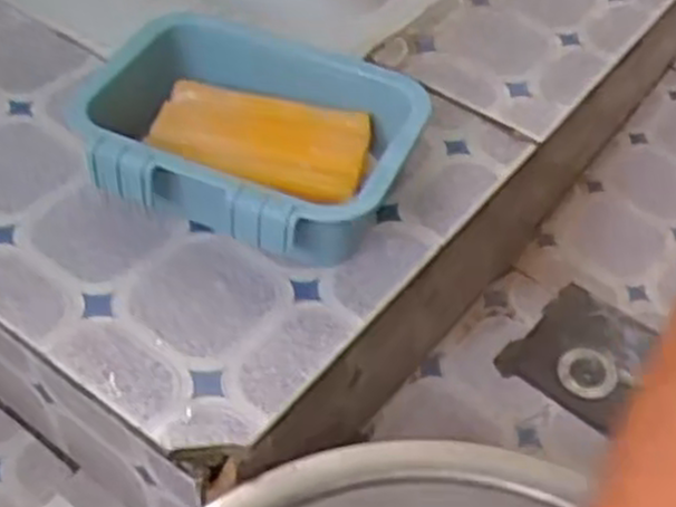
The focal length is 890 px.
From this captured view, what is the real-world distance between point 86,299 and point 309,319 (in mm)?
114

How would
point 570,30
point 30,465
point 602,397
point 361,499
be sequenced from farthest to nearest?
point 570,30
point 602,397
point 30,465
point 361,499

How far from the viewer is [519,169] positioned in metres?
0.547

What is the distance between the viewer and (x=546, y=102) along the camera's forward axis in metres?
0.589

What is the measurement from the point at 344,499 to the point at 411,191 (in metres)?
0.191

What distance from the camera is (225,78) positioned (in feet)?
1.756

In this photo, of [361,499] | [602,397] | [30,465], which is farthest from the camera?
[602,397]

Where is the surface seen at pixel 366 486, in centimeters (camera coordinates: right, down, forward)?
(1.4, 11.1, 42.4)

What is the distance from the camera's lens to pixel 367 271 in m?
0.484

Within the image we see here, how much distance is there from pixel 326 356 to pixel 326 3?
1.566 ft

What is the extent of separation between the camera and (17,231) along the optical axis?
489 millimetres

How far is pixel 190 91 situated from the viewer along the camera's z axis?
52.6 cm

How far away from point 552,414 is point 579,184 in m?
0.211

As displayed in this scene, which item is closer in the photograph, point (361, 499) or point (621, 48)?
point (361, 499)

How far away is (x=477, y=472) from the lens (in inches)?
17.01

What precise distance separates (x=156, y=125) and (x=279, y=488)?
0.707 feet

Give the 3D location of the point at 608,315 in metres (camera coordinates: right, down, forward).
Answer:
(0.188, 0.043, 0.613)

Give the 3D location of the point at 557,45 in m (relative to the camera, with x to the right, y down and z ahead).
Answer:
(0.157, -0.149, 0.637)

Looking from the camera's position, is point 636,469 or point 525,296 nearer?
point 636,469

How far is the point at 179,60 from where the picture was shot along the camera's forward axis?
20.68 inches

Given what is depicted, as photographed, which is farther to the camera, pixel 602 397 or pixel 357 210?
pixel 602 397

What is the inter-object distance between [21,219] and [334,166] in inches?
6.84

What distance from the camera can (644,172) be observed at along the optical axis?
71.0cm
